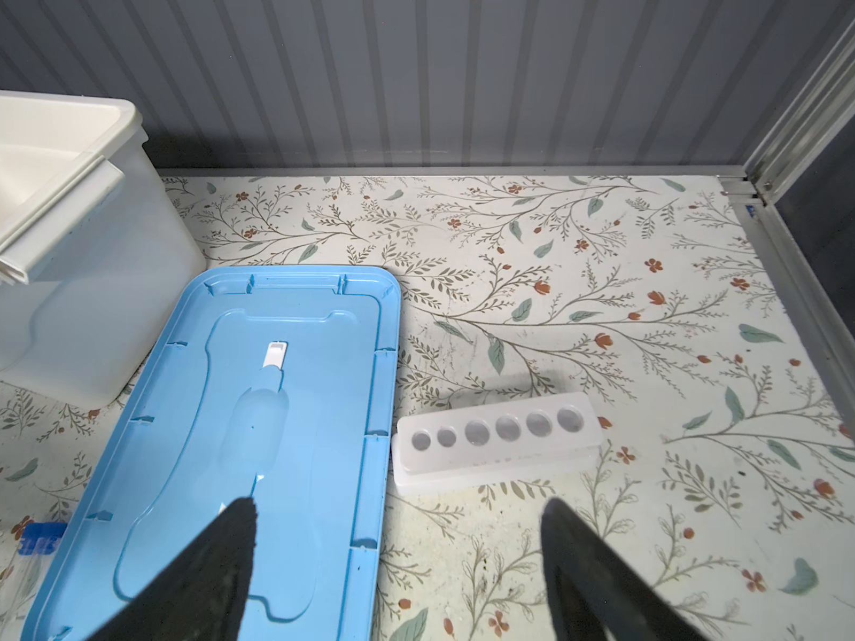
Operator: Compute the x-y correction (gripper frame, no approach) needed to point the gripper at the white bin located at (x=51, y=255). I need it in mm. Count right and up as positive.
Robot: (-232, +10)
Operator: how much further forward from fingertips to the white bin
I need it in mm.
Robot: 175
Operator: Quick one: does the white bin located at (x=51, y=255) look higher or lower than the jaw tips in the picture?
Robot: higher
